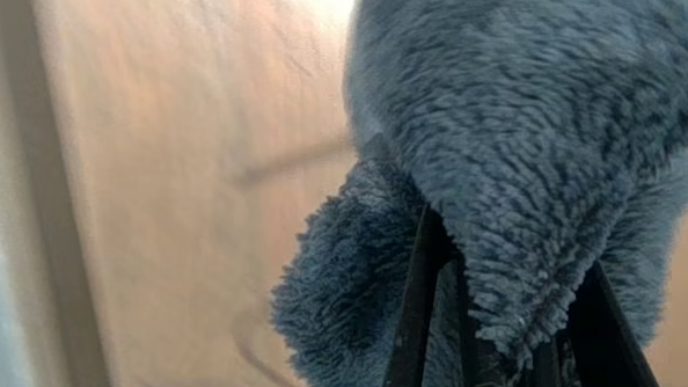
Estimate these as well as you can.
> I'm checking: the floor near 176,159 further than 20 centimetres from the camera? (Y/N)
Y
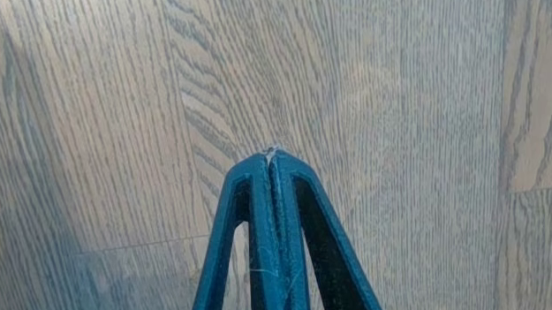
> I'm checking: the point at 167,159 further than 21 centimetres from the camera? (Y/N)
Y
